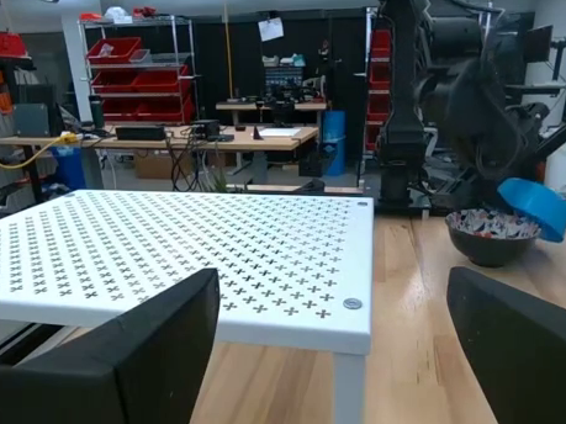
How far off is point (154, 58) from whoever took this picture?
Its depth is about 5476 millimetres.

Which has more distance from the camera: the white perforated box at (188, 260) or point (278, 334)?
I'd go with the white perforated box at (188, 260).

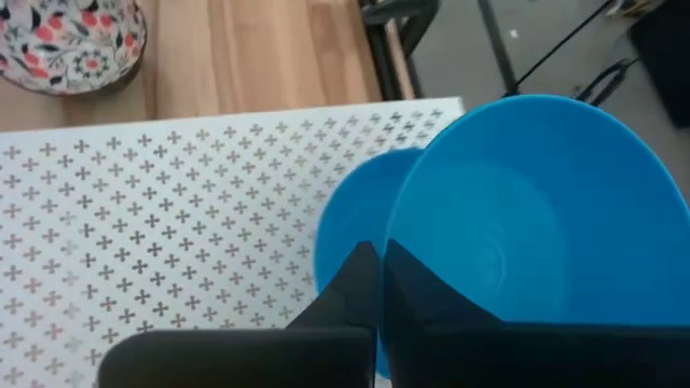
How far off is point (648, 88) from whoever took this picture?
Its depth is about 1824 millimetres.

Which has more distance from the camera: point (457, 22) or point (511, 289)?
I'd go with point (457, 22).

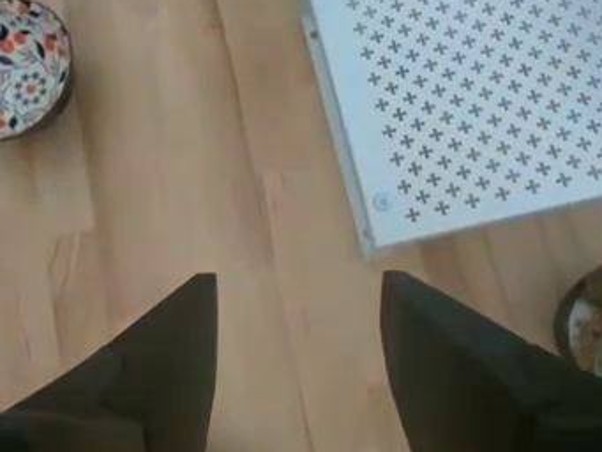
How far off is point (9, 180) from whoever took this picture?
Its depth is about 471 millimetres.

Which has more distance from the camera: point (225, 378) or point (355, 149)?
I'd go with point (225, 378).

